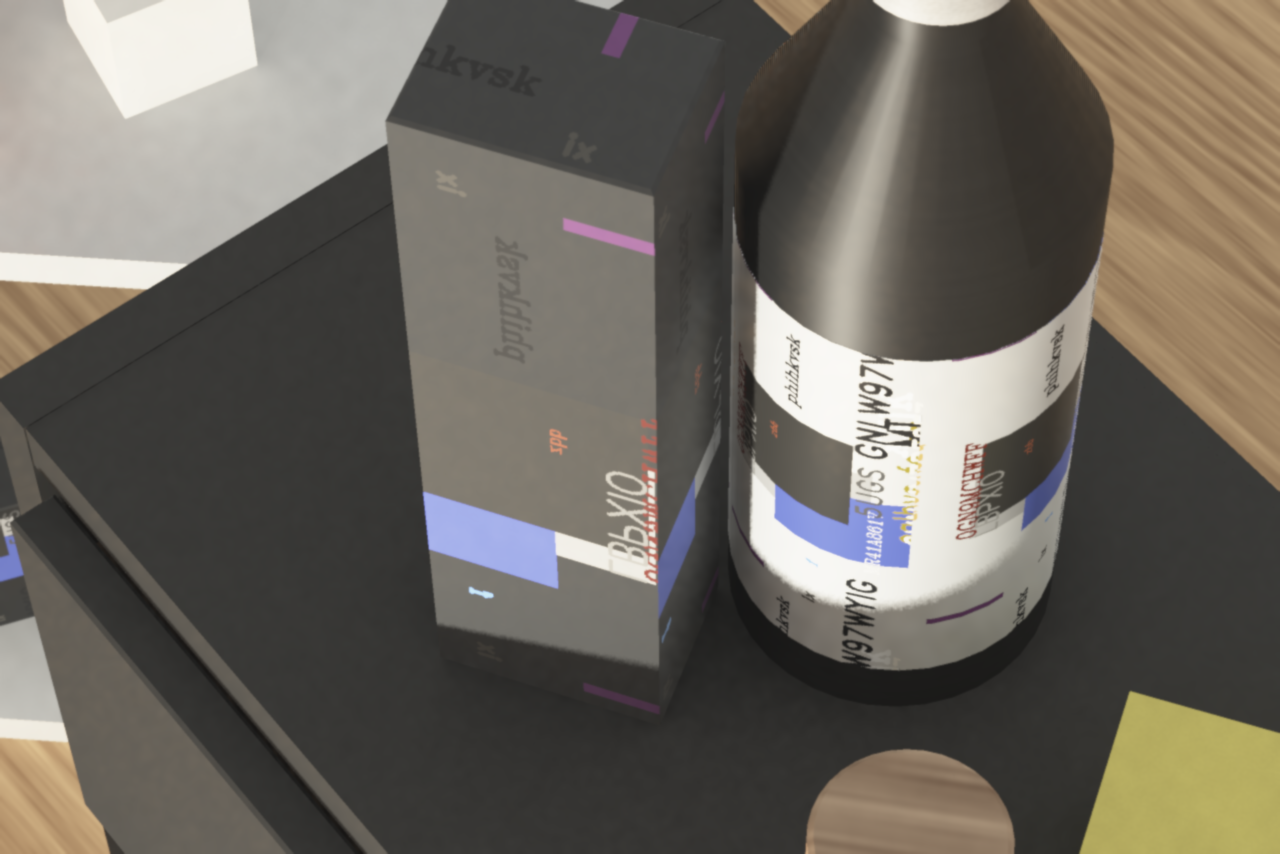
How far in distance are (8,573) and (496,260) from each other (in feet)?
2.741

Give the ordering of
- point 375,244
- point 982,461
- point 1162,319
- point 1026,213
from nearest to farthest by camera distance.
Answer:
point 1026,213
point 982,461
point 375,244
point 1162,319

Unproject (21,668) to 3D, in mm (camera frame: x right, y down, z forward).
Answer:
(-243, 95, 1498)

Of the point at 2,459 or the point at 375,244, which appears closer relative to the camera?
the point at 375,244

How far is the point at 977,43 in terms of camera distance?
0.658m

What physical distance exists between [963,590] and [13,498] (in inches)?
29.50

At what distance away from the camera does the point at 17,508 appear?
1449 mm

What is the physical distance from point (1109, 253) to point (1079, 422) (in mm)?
799

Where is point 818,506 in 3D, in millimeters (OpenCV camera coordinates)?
(35, 16, 744)

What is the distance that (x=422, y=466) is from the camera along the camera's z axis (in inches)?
29.34

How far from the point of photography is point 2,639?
4.939ft

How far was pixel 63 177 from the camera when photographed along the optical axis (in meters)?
1.249

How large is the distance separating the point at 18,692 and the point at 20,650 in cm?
1.9

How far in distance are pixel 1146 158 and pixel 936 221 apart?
100.2 cm

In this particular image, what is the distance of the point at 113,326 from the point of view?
2.805 ft

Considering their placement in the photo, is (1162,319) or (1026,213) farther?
(1162,319)

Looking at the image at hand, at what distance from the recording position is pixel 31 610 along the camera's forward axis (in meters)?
1.506

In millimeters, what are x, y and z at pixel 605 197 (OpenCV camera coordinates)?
(-6, -39, 653)

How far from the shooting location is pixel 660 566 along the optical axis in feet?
2.449

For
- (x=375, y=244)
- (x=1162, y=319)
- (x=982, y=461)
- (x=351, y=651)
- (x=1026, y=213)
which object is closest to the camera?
(x=1026, y=213)

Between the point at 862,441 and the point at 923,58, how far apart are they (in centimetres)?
9.1

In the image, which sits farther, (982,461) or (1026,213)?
(982,461)

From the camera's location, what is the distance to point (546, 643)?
78.4 cm
